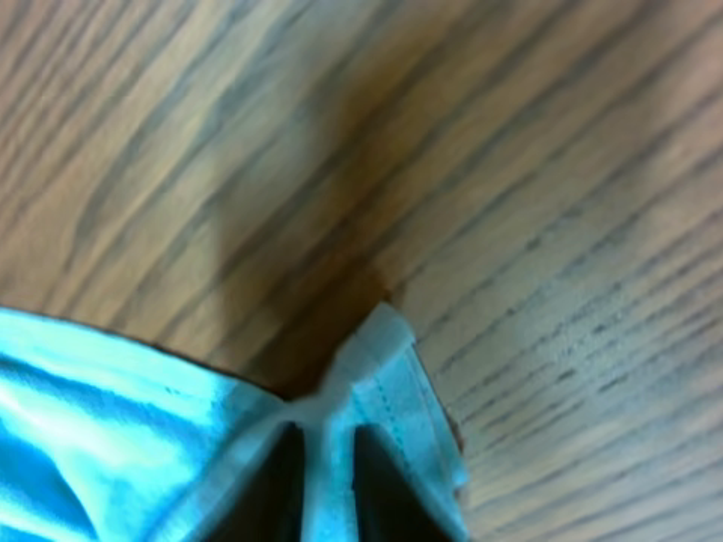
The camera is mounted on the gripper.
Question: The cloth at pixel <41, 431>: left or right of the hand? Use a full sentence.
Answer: Horizontally, the cloth at pixel <41, 431> is offset from the gripper to the left.

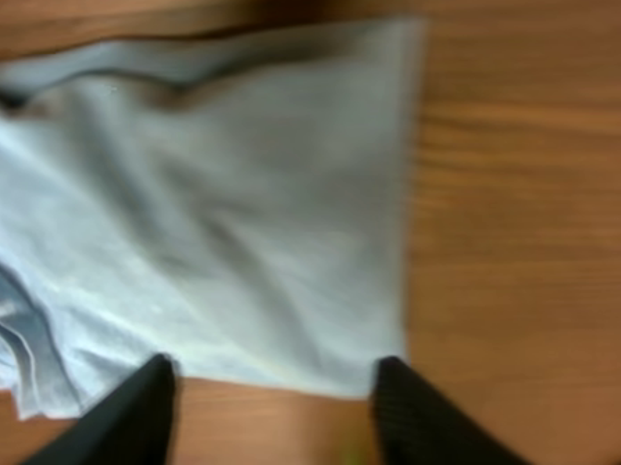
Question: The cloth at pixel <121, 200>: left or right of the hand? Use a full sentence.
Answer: Horizontally, the cloth at pixel <121, 200> is offset from the gripper to the left.

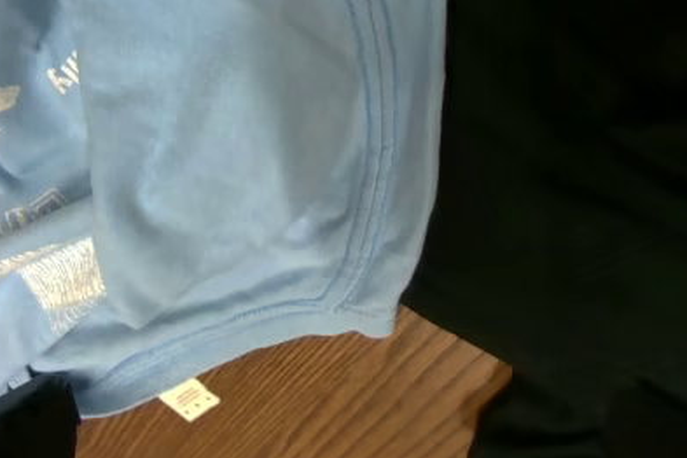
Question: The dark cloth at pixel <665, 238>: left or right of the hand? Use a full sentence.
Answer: Horizontally, the dark cloth at pixel <665, 238> is offset from the gripper to the right.

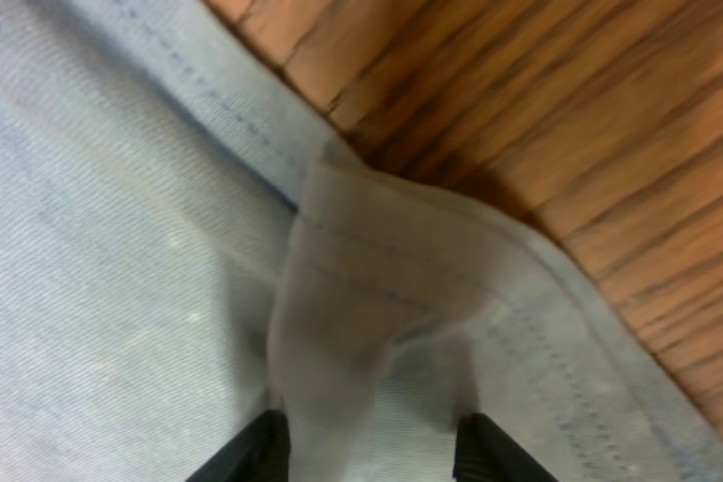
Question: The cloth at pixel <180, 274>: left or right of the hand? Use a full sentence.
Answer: Horizontally, the cloth at pixel <180, 274> is offset from the gripper to the left.

